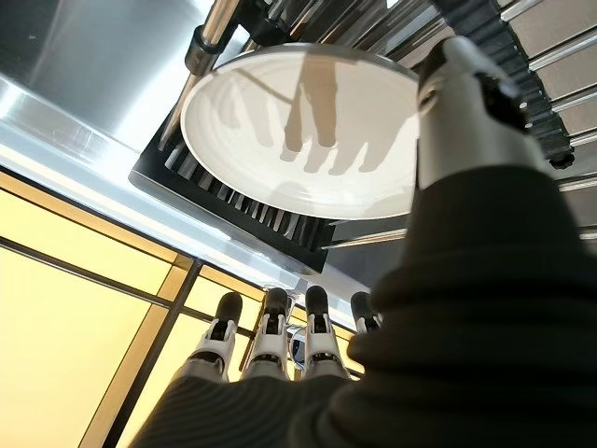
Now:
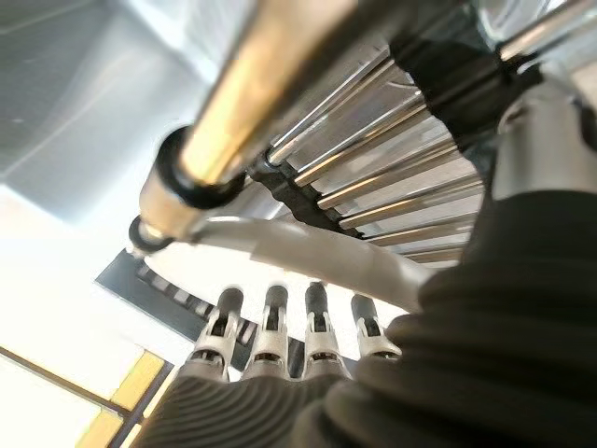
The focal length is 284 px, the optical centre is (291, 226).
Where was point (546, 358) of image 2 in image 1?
on the gripper
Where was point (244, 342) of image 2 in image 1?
[258, 214]
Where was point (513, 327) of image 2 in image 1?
on the gripper
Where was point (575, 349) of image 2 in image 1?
on the gripper
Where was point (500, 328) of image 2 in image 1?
on the gripper
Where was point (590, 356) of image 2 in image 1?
on the gripper
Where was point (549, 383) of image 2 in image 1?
on the gripper
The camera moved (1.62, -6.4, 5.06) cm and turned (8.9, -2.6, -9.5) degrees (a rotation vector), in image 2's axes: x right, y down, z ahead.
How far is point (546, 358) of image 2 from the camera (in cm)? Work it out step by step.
In image 1: it moves with the camera, so can't triangulate
Depth ≈ 4.0 cm
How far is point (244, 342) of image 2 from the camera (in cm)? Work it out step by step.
In image 1: (258, 214)
Lens distortion: small
With the camera's turn undone = (258, 214) rotated by (-8.9, 2.6, 9.5) degrees = (270, 254)
Shift in y = 254 - 342 = -88 px
Pixels from centre = 254 - 226 = 28 px
Depth = (focal length · move down - pixels from centre · move ahead) / shift = (284 · (-6.4) - 28 · 5.06) / (-88) = (-1817.6 - 141.68) / (-88) = -1959.28 / (-88) = 22.3 cm
